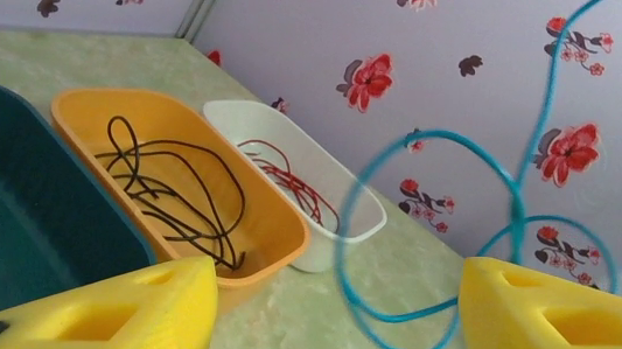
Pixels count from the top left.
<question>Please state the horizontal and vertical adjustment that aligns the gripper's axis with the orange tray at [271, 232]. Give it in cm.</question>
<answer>Go 6.7 cm left and 25.9 cm down.</answer>
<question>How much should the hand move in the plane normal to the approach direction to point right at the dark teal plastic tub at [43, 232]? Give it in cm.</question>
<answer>You'd move 21.8 cm left and 17.3 cm down.</answer>
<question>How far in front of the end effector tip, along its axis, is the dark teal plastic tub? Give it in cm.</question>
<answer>17.5 cm from the fingertips.</answer>
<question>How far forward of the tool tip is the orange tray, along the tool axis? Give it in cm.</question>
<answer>That'd be 26.7 cm.</answer>
